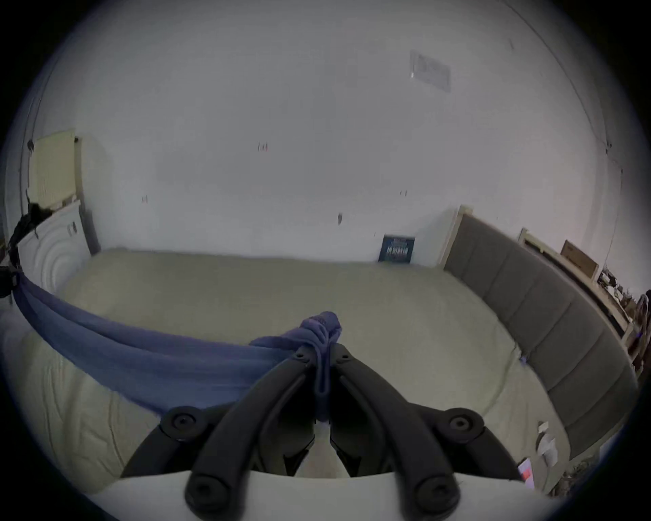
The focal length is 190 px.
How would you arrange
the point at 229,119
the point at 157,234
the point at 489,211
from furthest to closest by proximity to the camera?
the point at 489,211 → the point at 157,234 → the point at 229,119

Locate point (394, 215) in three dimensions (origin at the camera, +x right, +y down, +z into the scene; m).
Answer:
(0.310, -0.203, 0.811)

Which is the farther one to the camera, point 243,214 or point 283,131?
point 243,214

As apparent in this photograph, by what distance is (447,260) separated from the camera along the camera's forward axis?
2.814 feet

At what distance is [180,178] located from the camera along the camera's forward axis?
0.616m

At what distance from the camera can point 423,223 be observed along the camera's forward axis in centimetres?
84.2

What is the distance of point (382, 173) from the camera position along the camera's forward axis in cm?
72.3

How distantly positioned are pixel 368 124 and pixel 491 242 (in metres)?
0.683

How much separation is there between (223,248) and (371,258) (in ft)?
2.239

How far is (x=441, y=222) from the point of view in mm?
851

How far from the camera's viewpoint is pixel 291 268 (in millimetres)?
782

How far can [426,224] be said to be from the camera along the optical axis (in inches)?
33.32

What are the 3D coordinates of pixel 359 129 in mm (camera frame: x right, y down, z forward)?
(135, -514, 634)

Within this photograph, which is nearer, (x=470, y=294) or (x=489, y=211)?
(x=470, y=294)

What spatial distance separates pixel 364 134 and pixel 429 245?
62.2 centimetres

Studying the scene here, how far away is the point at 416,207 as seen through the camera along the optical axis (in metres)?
0.803

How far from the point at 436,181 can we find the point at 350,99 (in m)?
0.527

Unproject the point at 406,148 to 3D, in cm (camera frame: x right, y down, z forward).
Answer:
(34.3, -47.6, 68.0)

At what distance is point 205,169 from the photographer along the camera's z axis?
62.3cm

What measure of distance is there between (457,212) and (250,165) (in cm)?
100.4

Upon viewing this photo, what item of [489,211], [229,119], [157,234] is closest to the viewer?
[229,119]

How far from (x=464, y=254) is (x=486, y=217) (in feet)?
1.349

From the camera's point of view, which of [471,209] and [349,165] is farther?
[471,209]
